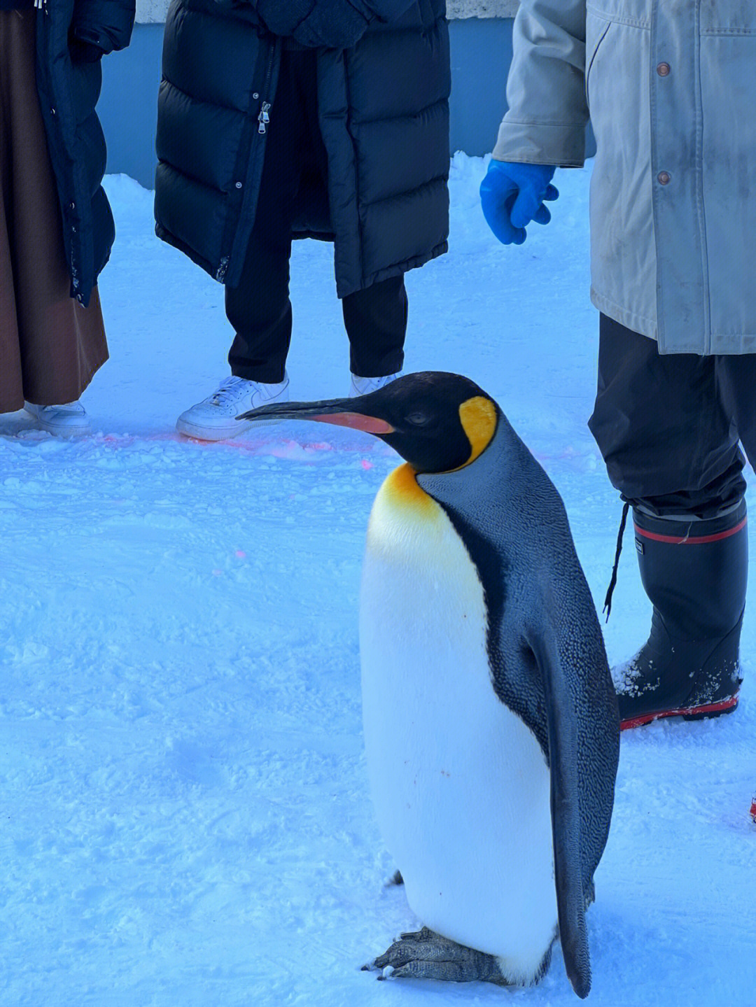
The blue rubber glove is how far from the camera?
312 cm

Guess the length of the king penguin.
77 cm

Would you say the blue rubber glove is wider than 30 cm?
No

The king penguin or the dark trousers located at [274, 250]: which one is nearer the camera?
The king penguin

